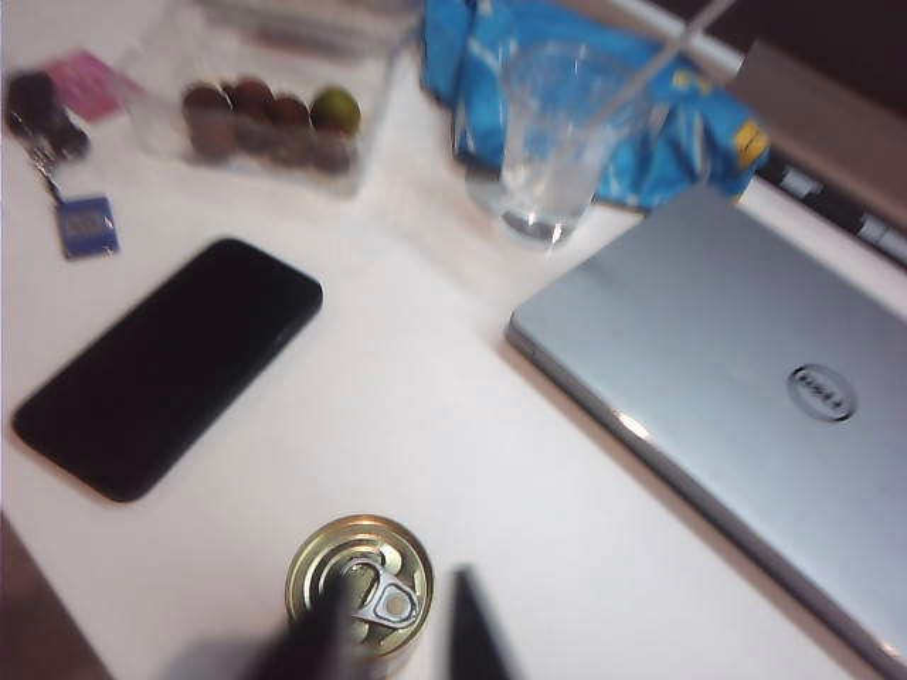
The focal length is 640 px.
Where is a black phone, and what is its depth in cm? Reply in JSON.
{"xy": [115, 418], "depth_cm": 32.6}
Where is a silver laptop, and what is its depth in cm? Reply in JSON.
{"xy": [751, 376], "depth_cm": 38.9}
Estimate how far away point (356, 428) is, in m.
0.352
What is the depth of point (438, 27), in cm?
56.4
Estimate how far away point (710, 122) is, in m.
0.498
